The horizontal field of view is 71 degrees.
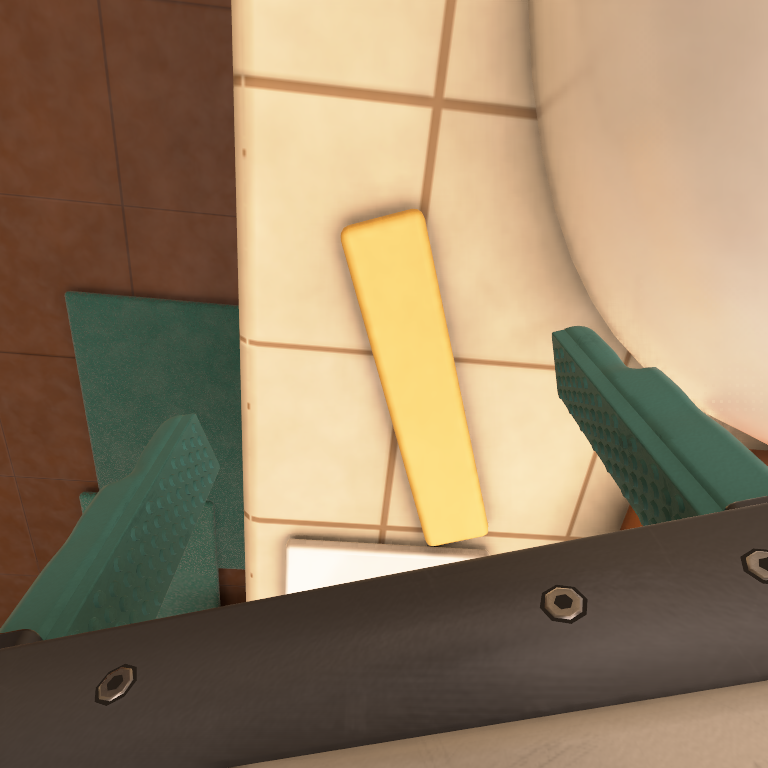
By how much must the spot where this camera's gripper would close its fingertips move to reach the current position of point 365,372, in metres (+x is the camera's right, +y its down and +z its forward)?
(-0.008, -0.012, 0.137)

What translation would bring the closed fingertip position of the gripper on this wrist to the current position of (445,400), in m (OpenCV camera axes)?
(0.035, 0.003, 0.130)

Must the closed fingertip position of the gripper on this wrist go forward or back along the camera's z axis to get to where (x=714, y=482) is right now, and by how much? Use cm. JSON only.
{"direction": "back", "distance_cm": 7.1}

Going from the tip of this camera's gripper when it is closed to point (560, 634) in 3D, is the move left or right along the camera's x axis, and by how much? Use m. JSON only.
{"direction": "right", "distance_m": 0.020}

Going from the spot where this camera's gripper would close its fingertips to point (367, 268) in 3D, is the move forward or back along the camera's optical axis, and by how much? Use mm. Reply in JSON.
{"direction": "forward", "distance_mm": 97}

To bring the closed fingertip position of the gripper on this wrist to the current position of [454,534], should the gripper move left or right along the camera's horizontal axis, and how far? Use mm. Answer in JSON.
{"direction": "right", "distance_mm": 45}

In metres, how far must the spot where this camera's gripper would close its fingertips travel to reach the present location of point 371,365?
0.136

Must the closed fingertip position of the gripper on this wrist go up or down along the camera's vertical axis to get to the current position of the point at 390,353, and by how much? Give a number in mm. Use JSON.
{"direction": "up", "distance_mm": 21}

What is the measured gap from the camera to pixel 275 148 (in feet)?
0.781

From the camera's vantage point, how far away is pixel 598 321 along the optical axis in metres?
0.279

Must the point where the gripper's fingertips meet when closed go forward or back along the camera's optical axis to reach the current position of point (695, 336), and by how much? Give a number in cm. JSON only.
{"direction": "forward", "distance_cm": 4.5}

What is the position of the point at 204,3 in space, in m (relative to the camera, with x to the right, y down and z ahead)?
(-0.319, -0.676, 0.950)

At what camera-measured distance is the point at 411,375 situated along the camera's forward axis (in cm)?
27.5

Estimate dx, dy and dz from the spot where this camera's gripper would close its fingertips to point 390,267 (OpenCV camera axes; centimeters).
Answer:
(0.5, -6.0, 9.7)

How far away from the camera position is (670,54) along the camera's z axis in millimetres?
148

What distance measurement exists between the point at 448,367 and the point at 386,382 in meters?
0.033

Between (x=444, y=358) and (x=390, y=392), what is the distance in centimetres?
3.3

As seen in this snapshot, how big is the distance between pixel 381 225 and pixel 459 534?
0.621 feet

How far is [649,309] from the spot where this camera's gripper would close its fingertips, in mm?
128

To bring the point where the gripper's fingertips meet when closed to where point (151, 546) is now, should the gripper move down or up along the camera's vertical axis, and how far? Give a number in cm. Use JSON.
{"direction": "down", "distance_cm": 3.0}
